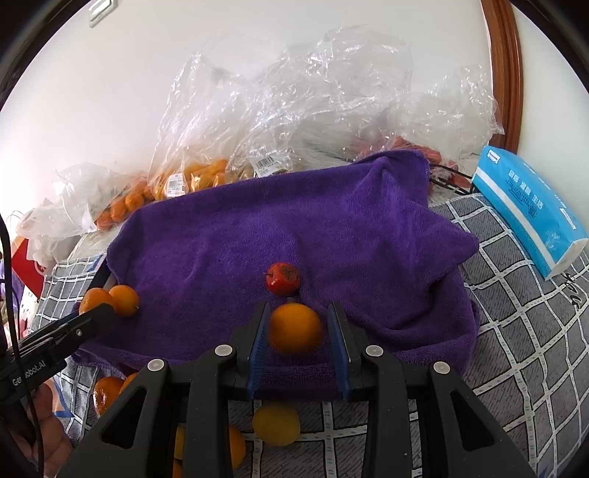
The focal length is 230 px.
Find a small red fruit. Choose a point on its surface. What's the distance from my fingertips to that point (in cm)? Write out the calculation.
Where the fingertips would meet: at (300, 313), depth: about 12.9 cm
Small red fruit: at (283, 278), depth: about 15.5 cm
Forward = object depth - fingertip depth = 15.5 - 12.9 = 2.6 cm
Right of the fingertips: about -1.2 cm
Down from the fingertips: about -1.8 cm
Straight-line distance = sqrt(forward^2 + right^2 + down^2) = sqrt(2.6^2 + (-1.2)^2 + (-1.8)^2) = 3.4 cm
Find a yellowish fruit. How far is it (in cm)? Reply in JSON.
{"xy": [275, 422], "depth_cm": 9.1}
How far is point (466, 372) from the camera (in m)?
0.098
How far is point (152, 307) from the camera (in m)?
0.174
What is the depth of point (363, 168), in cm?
22.7
